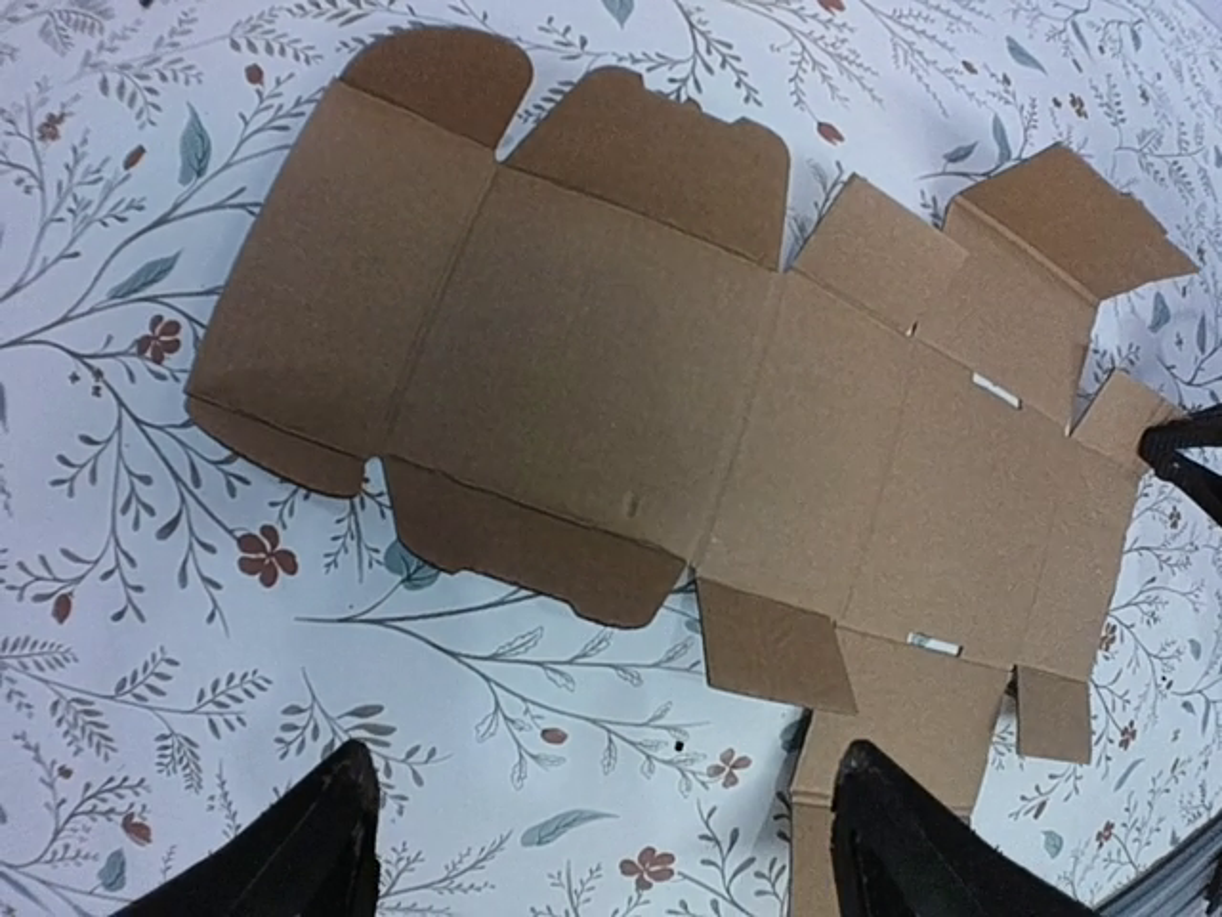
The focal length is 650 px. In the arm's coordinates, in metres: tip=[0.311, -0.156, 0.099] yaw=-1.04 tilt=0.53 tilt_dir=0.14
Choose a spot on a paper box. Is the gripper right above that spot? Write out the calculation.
Paper box: at (579, 363)
Where the gripper would land: (535, 640)
Offset right in the picture ≈ 0.011 m
Offset up in the picture ≈ 0.083 m
Picture right, in the arm's axes = (cos(yaw), sin(yaw)) = (cos(-1.04), sin(-1.04)) = (0.506, -0.862)
Picture up, in the arm's axes = (-sin(yaw), cos(yaw)) = (0.862, 0.506)
Move = offset right × picture right + offset up × picture up = 0.011 × (0.506, -0.862) + 0.083 × (0.862, 0.506) = (0.077, 0.033) m
New position = tip + move = (0.311, -0.156) + (0.077, 0.033) = (0.388, -0.123) m
Distance to move = √(0.077² + 0.033²) = 0.084 m
Lined up (within 0.02 m)? 0.084 ≥ 0.02, so no
